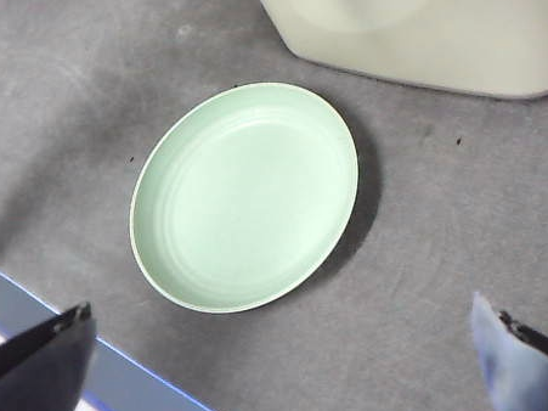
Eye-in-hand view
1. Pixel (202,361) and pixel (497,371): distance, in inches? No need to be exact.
13 in.
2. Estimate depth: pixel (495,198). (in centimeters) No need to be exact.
37 cm.
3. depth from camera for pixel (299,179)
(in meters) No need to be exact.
0.44 m.
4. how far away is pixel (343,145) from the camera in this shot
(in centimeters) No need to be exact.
42 cm.
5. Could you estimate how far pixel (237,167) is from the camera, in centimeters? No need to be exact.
47 cm.
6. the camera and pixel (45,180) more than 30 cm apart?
Yes.
